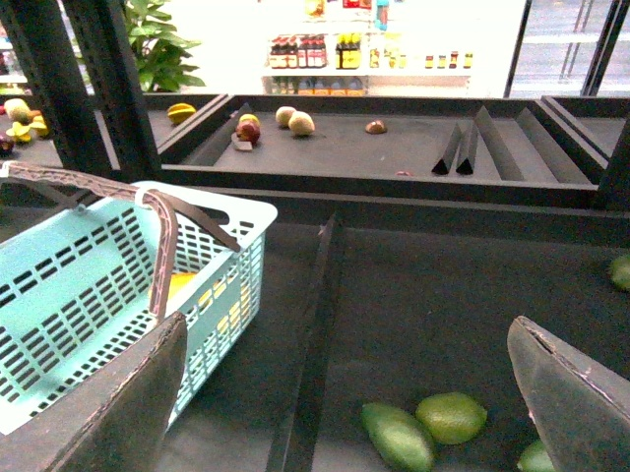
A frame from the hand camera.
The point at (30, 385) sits 527 mm from the camera.
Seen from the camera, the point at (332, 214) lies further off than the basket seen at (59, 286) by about 287 mm.
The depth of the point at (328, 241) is 738 mm.
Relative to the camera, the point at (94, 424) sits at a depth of 64 mm.
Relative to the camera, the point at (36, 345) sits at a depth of 527 mm.
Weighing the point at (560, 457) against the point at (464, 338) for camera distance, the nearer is the point at (560, 457).
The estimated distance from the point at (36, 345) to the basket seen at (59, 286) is 83 mm.
